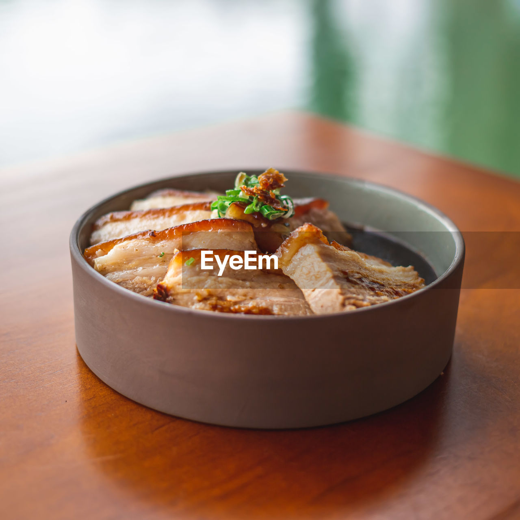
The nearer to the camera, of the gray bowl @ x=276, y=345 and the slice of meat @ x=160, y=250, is the gray bowl.
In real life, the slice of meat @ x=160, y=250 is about 7 centimetres long.
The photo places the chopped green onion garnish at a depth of 42 centimetres.
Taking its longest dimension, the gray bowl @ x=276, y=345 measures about 15 centimetres.
